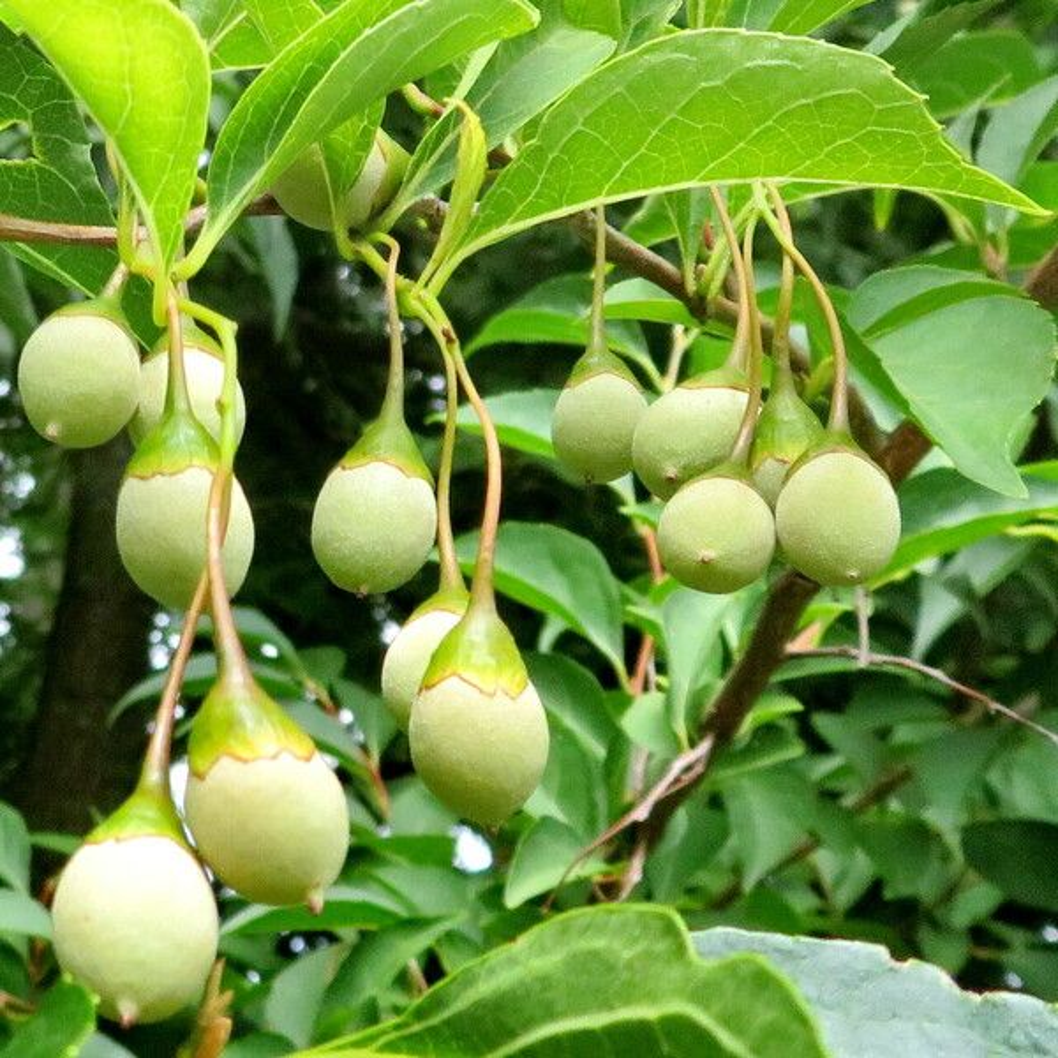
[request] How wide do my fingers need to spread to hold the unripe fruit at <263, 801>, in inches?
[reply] 0.5 inches
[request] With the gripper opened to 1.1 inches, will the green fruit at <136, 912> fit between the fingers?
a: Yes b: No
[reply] a
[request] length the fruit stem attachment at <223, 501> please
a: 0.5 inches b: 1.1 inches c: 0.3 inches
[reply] b
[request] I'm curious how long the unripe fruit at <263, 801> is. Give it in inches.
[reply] 0.7 inches
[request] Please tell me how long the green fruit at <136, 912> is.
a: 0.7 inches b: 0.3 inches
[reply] a
